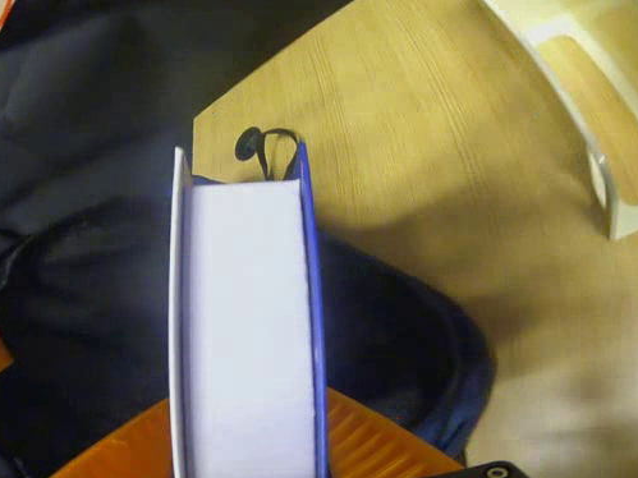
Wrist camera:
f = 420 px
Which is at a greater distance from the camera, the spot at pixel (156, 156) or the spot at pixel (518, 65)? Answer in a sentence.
The more distant is the spot at pixel (156, 156).
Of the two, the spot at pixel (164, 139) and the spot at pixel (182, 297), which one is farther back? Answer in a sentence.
The spot at pixel (164, 139) is farther.
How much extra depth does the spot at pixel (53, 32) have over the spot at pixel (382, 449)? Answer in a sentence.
My estimate is 27.8 cm.
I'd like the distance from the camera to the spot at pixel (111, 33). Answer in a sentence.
I'd estimate 41.8 cm.
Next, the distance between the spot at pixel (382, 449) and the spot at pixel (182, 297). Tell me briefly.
Somewhere around 6.8 cm.
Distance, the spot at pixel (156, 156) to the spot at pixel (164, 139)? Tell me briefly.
4.5 cm
